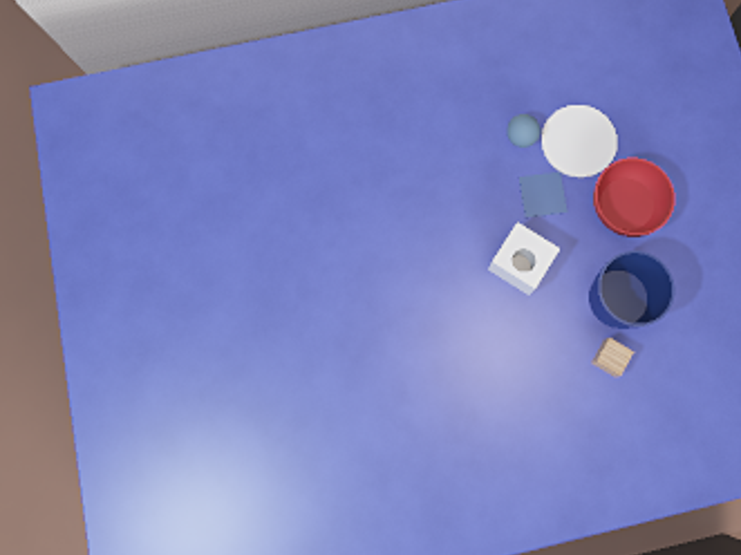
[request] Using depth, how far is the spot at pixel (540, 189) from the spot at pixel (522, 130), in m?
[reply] 0.080 m.
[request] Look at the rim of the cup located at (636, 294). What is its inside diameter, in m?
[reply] 0.081 m.
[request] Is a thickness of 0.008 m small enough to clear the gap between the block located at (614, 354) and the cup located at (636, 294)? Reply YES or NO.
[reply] YES.
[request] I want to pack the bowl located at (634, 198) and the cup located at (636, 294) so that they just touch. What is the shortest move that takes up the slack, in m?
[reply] 0.030 m.
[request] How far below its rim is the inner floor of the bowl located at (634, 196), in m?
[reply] 0.038 m.
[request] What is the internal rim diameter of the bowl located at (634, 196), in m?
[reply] 0.093 m.
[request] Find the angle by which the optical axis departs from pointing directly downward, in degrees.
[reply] 10°.
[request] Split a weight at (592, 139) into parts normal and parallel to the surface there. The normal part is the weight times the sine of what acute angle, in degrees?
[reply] 90°.
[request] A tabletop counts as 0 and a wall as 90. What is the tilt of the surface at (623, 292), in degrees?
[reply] 0°.
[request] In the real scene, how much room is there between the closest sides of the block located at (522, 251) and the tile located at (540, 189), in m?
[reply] 0.025 m.
